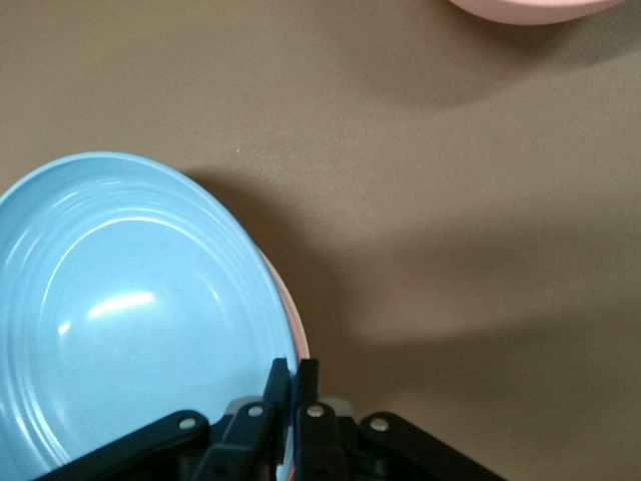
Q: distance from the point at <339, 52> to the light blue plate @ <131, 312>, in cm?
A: 18 cm.
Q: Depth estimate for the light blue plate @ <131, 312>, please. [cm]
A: 21 cm.
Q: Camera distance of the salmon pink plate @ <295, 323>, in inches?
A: 7 in.
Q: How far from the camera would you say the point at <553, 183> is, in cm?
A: 19 cm.
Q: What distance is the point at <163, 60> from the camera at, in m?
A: 0.22 m.
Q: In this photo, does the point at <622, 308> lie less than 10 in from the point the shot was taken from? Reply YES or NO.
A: YES.
